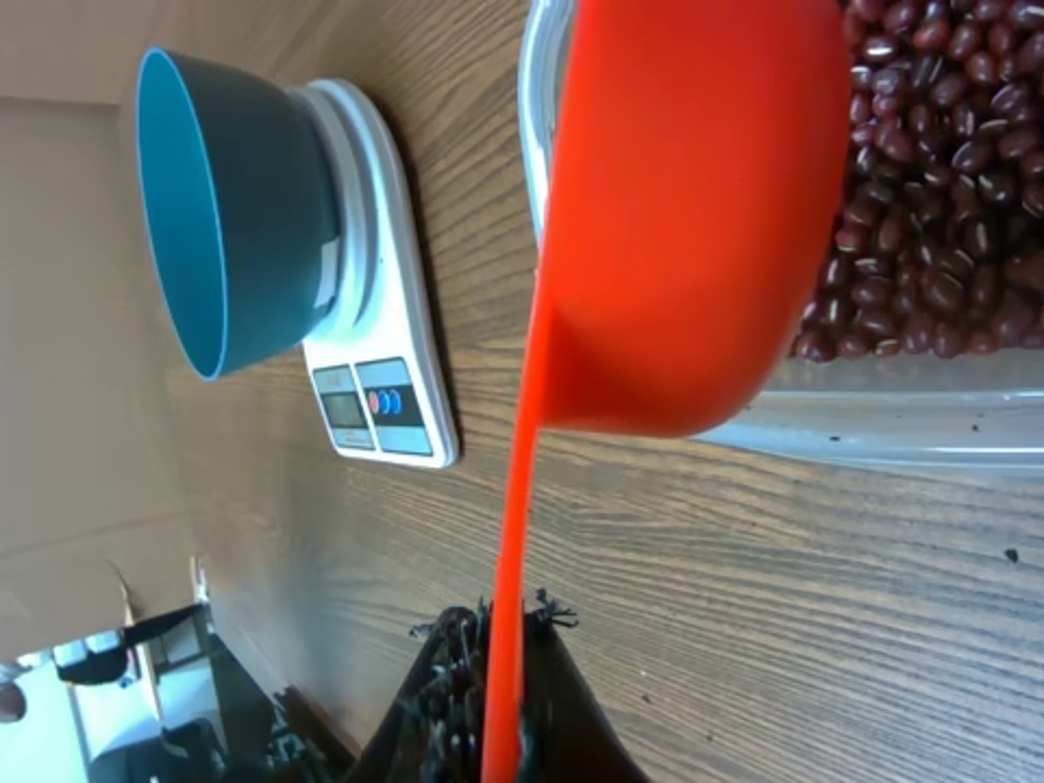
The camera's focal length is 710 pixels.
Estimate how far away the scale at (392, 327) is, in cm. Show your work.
Actual size ≈ 21.1 cm
Edges: (319, 81), (394, 463)
Size in the image = √((394 − 319)² + (463 − 81)²) = 389 px
Distance from the camera = focal length × actual size ÷ size in the image = 710 × 21.1 ÷ 389 = 38.5 cm
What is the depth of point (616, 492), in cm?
28.2
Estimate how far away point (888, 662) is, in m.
0.20
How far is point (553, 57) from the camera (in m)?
0.17
